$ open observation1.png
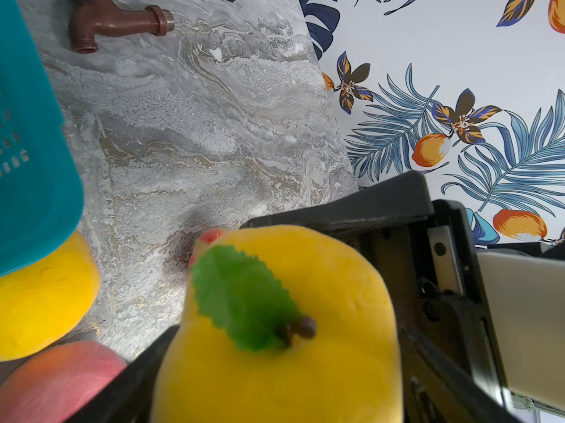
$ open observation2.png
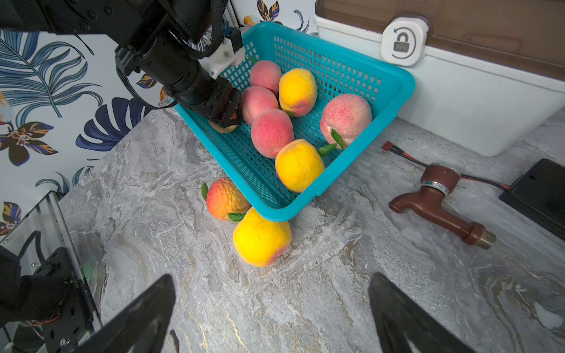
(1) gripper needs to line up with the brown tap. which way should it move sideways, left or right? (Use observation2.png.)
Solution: Right.
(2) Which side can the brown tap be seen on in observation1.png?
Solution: Left.
